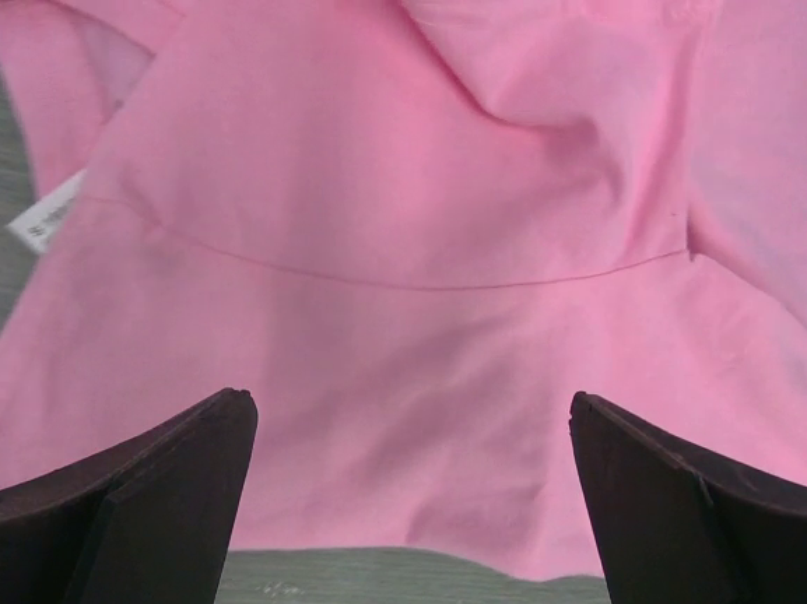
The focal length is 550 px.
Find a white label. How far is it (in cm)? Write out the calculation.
Position in the image: (42, 217)
Endpoints: (22, 242), (79, 185)
Size in the image = sqrt((79 - 22)^2 + (242 - 185)^2) = 81 px
Physical size: about 2.5 cm
Depth = focal length * physical size / size in the image = 550 * 2.5 / 81 = 17.0 cm
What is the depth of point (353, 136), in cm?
18.9
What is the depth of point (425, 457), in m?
0.207
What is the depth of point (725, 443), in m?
0.236
